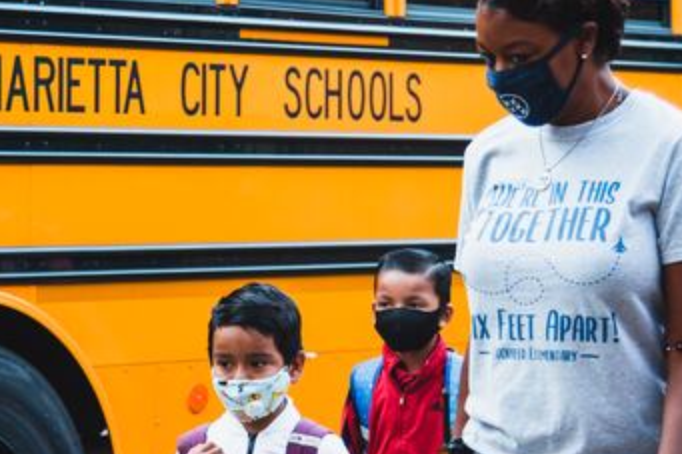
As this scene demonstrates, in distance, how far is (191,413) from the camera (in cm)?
666

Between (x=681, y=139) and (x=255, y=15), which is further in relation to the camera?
(x=255, y=15)

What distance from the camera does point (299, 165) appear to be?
699 cm

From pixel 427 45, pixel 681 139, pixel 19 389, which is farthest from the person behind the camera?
pixel 427 45

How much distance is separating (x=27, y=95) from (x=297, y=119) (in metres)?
1.03

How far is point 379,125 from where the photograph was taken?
7.26 m

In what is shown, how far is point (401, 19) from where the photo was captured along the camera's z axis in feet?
24.1

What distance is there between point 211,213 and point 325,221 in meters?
0.48

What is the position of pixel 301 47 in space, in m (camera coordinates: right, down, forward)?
(-0.13, -0.57, 7.01)

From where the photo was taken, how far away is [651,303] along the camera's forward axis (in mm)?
3431

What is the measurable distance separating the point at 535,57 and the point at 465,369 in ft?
1.98

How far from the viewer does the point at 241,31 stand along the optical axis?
6.84 metres

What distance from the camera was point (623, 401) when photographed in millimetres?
3426

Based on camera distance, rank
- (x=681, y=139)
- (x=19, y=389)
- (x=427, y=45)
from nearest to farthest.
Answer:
1. (x=681, y=139)
2. (x=19, y=389)
3. (x=427, y=45)

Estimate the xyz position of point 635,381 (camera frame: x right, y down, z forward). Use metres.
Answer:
(0.45, 0.24, 3.43)

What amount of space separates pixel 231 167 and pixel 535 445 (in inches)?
134

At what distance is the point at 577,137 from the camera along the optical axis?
3.57 metres

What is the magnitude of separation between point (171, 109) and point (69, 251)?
59cm

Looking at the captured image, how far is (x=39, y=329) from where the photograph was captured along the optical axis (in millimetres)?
6348

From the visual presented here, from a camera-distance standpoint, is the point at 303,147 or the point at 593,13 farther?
the point at 303,147

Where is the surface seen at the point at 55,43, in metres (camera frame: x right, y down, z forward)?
(-0.82, -0.53, 6.36)

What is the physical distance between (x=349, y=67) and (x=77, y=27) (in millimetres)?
1095

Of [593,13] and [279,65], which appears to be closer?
[593,13]
